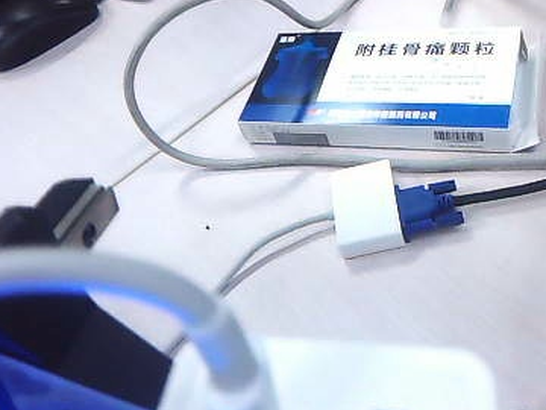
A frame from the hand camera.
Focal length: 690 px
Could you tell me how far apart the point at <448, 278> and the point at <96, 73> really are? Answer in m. 0.376
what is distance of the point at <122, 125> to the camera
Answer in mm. 566
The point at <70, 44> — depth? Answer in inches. 26.0
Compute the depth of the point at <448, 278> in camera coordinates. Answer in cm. 39.1
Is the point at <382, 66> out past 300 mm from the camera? yes
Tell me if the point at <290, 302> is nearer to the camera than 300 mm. no
